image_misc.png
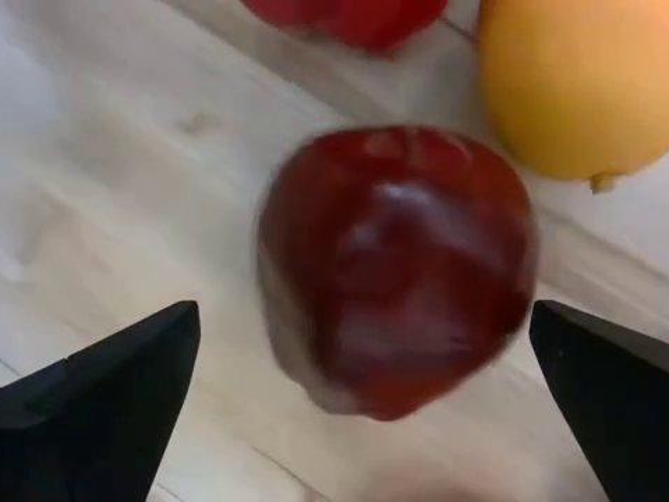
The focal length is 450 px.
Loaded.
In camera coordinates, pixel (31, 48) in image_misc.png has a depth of 176mm.
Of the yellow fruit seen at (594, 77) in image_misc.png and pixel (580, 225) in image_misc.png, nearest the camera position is the yellow fruit seen at (594, 77) in image_misc.png.
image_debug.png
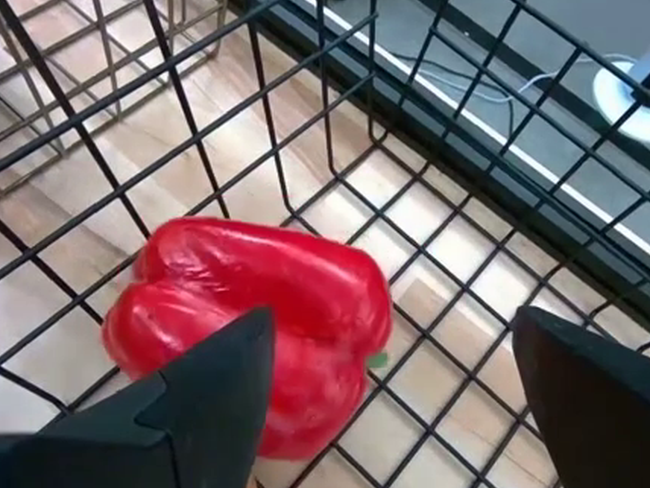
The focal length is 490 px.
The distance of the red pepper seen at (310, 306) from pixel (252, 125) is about 131mm.
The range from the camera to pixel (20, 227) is 208mm.
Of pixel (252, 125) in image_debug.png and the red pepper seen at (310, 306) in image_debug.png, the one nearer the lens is the red pepper seen at (310, 306) in image_debug.png.
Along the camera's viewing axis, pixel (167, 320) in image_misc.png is 92mm out.
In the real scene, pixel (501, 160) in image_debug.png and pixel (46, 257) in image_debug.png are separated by 192mm, point to point.
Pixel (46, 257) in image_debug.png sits 204mm from the camera.
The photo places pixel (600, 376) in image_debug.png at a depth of 73mm.
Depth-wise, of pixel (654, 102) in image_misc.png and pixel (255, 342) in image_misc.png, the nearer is pixel (654, 102) in image_misc.png.
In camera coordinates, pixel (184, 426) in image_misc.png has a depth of 191mm.
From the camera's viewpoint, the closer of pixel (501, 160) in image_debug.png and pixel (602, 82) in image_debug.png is pixel (501, 160) in image_debug.png.
